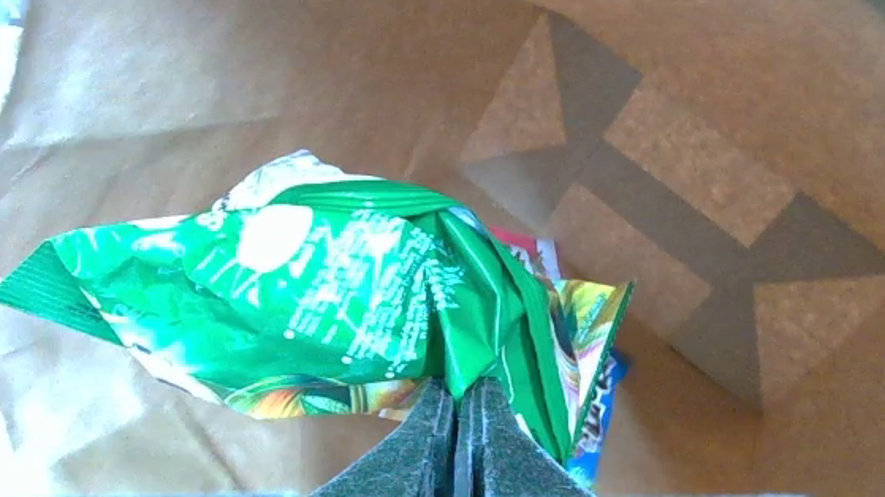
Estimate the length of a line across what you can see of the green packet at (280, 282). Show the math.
Actual size ~ 11.6 cm
Endpoints: (106, 224), (593, 387)
Size in the image = sqrt((593 - 106)**2 + (387 - 224)**2) = 514 px
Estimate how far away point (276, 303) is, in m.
0.120
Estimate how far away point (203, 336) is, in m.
0.122
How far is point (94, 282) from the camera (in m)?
0.114
